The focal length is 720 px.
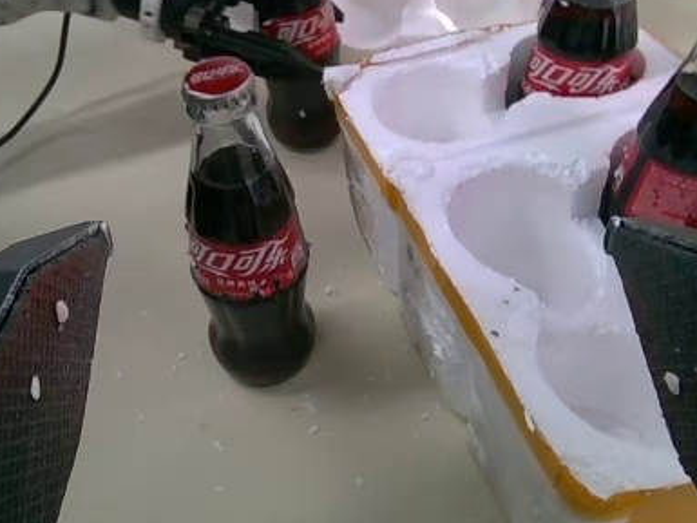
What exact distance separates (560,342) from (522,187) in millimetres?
79

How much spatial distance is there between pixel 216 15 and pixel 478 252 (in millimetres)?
214

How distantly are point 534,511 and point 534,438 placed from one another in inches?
1.64

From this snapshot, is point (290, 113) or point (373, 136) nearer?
point (373, 136)

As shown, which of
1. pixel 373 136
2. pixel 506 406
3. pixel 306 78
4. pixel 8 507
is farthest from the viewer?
pixel 306 78

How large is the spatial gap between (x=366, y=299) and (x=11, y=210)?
0.255 meters

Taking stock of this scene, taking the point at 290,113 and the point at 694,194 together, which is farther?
the point at 290,113

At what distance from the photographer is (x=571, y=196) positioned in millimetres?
339

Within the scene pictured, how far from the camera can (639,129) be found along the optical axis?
314 millimetres

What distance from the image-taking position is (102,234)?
3.83 inches

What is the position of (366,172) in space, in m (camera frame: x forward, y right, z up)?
(0.357, 0.009, 0.044)

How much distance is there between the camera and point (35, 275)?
7.3 cm

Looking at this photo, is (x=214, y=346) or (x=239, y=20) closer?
(x=214, y=346)

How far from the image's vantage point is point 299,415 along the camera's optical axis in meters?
0.368

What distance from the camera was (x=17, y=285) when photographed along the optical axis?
71mm

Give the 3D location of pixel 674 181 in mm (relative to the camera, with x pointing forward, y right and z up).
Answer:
(303, 131, 33)

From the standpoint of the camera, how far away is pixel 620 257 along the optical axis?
106mm

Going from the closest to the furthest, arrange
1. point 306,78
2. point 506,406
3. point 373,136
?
1. point 506,406
2. point 373,136
3. point 306,78

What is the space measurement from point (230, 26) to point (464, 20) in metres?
0.185

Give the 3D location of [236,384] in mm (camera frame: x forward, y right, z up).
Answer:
(380, -60, -65)

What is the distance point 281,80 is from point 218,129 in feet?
0.599

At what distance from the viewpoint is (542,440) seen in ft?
0.802

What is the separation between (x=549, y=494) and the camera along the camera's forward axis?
0.257 m
